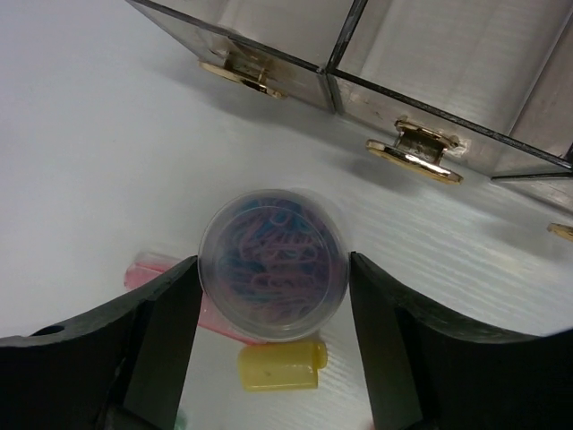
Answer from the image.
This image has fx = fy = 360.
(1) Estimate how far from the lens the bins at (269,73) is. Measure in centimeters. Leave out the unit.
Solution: 14.5
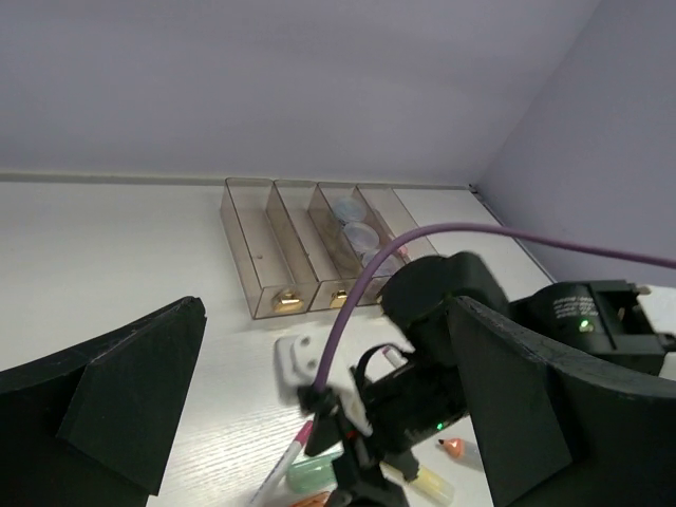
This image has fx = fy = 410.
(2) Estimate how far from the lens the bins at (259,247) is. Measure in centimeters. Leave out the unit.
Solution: 62.7
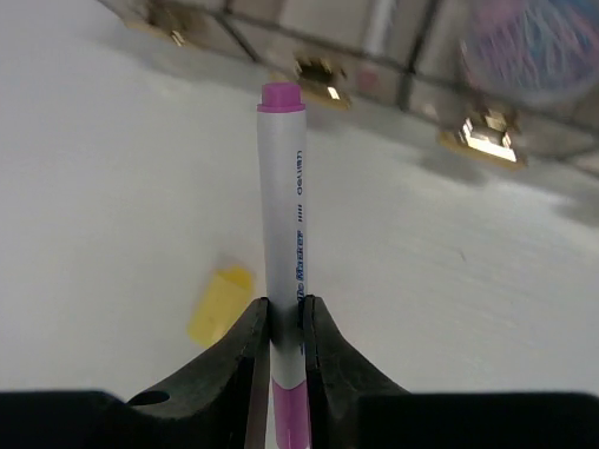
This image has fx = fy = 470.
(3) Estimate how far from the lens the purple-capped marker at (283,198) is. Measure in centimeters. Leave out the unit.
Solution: 13.1
